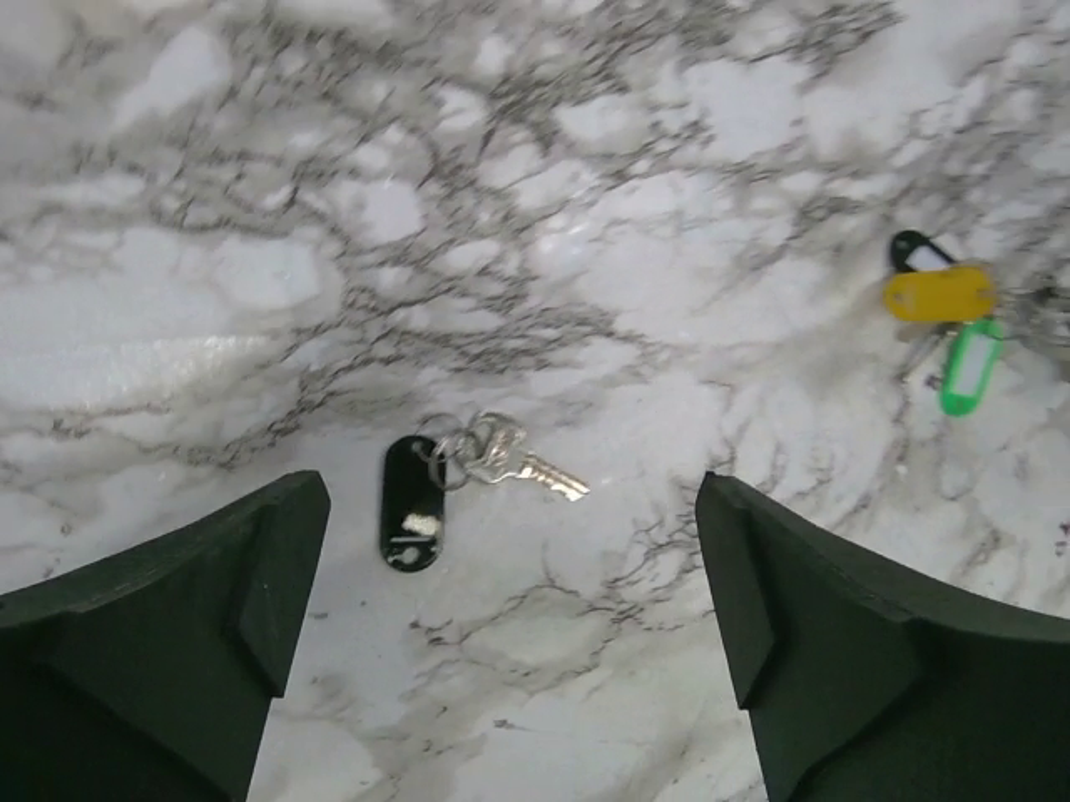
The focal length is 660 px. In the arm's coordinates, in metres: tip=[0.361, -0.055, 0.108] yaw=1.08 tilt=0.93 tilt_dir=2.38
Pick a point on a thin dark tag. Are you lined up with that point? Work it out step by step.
Thin dark tag: pixel (413, 502)
Going straight down, the gripper lands at: (434, 464)
Gap right in the picture ≈ -0.007 m
Gap up in the picture ≈ -0.013 m
Picture right, in the arm's axes = (cos(yaw), sin(yaw)) = (cos(1.08), sin(1.08)) = (0.471, 0.882)
Picture up, in the arm's axes = (-sin(yaw), cos(yaw)) = (-0.882, 0.471)
Move = gap right × picture right + gap up × picture up = -0.007 × (0.471, 0.882) + (-0.013) × (-0.882, 0.471) = (0.008, -0.012) m
Target = tip + move = (0.361, -0.055) + (0.008, -0.012) = (0.369, -0.067) m
Distance to move = √(0.008² + (-0.012)²) = 0.014 m
Lined up (within 0.02 m)? 0.014 < 0.02, so yes
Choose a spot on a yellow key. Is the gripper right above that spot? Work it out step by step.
Yellow key: pixel (957, 293)
Going straight down, the gripper lands at: (434, 464)
Gap right in the picture ≈ 0.225 m
Gap up in the picture ≈ 0.073 m
Picture right, in the arm's axes = (cos(yaw), sin(yaw)) = (cos(1.08), sin(1.08)) = (0.471, 0.882)
Picture up, in the arm's axes = (-sin(yaw), cos(yaw)) = (-0.882, 0.471)
Move = gap right × picture right + gap up × picture up = 0.225 × (0.471, 0.882) + 0.073 × (-0.882, 0.471) = (0.042, 0.233) m
Target = tip + move = (0.361, -0.055) + (0.042, 0.233) = (0.403, 0.178) m
Distance to move = √(0.042² + 0.233²) = 0.237 m
Lined up (within 0.02 m)? 0.237 ≥ 0.02, so no
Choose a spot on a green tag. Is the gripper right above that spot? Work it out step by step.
Green tag: pixel (978, 343)
Going straight down, the gripper lands at: (434, 464)
Gap right in the picture ≈ 0.267 m
Gap up in the picture ≈ 0.054 m
Picture right, in the arm's axes = (cos(yaw), sin(yaw)) = (cos(1.08), sin(1.08)) = (0.471, 0.882)
Picture up, in the arm's axes = (-sin(yaw), cos(yaw)) = (-0.882, 0.471)
Move = gap right × picture right + gap up × picture up = 0.267 × (0.471, 0.882) + 0.054 × (-0.882, 0.471) = (0.078, 0.261) m
Target = tip + move = (0.361, -0.055) + (0.078, 0.261) = (0.439, 0.206) m
Distance to move = √(0.078² + 0.261²) = 0.272 m
Lined up (within 0.02 m)? 0.272 ≥ 0.02, so no
